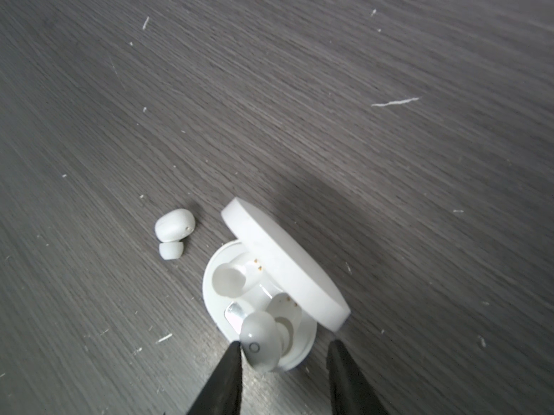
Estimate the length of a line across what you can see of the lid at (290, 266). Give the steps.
Actual span ≈ 5.5 cm
Edges: (229, 202), (343, 322)
Span in the image = √((343 - 229)² + (322 - 202)²) = 166 px
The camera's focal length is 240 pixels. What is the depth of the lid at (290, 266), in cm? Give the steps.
Distance from the camera = focal length × actual span / span in the image = 240 × 5.5 / 166 = 8.0 cm
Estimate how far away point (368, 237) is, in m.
0.120
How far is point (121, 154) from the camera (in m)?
0.162
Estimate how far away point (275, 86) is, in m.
0.146
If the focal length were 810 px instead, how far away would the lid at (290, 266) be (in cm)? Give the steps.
Distance from the camera = focal length × actual span / span in the image = 810 × 5.5 / 166 = 26.8 cm
